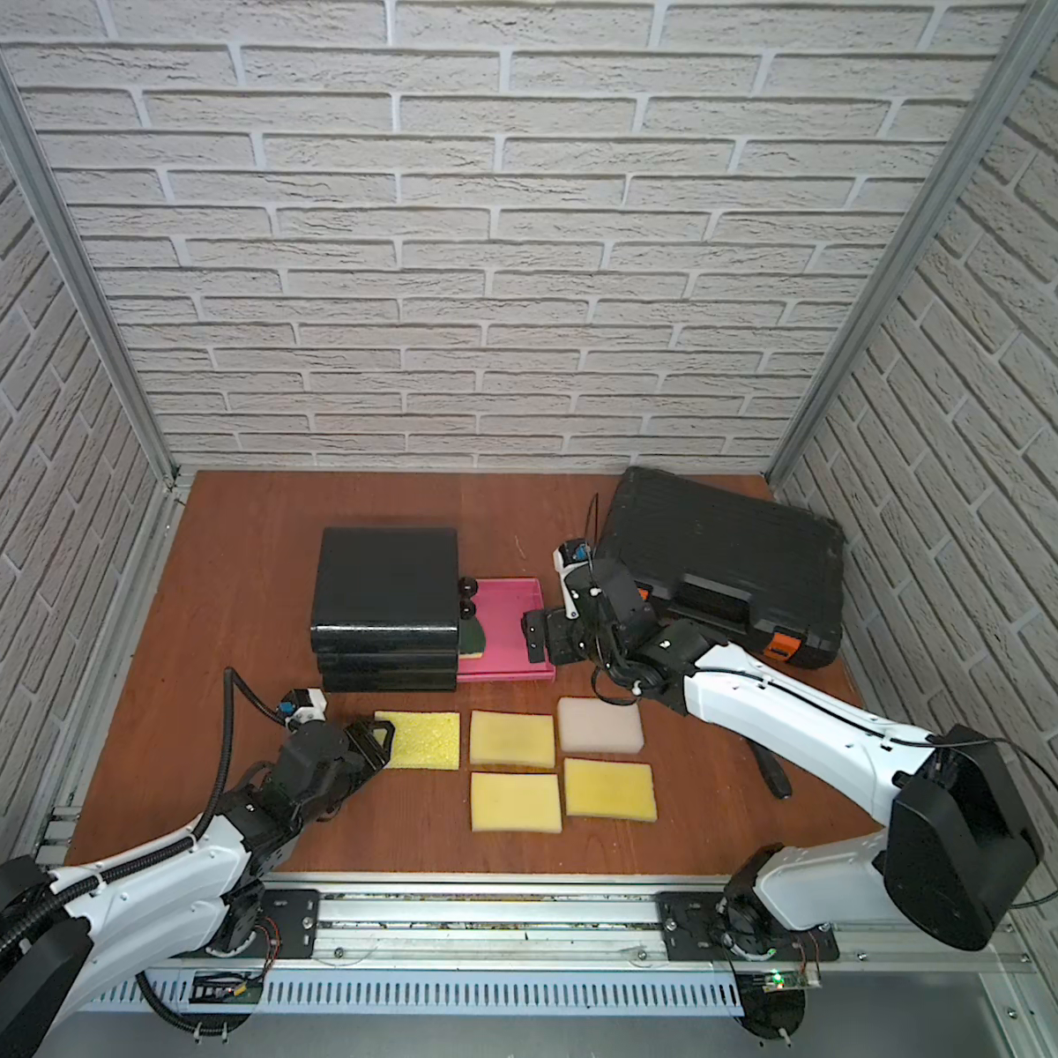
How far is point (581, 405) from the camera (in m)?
1.160
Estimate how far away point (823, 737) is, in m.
0.487
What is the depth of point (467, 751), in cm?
88.0
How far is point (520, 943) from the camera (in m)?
0.750
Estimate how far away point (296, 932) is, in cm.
74.9
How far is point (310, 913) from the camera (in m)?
0.761
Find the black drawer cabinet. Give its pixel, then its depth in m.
(386, 601), 0.835 m
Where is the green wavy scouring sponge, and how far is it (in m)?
(472, 644), 0.966 m
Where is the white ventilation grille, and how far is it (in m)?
(236, 995), 0.721 m
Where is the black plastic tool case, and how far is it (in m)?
(767, 576), 1.001 m
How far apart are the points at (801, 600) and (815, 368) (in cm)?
42.2
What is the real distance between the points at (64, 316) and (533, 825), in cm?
97.8
